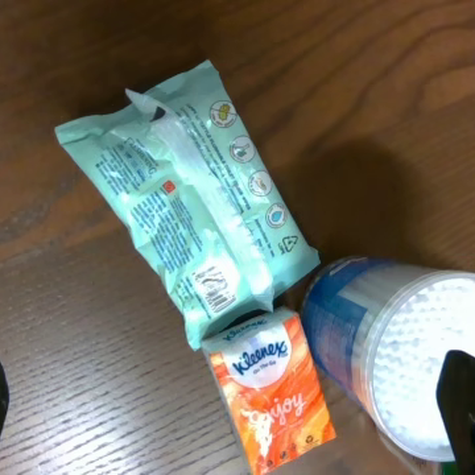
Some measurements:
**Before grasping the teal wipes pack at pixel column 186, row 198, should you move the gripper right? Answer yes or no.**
No

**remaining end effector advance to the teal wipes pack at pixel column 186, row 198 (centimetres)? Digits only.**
12.5

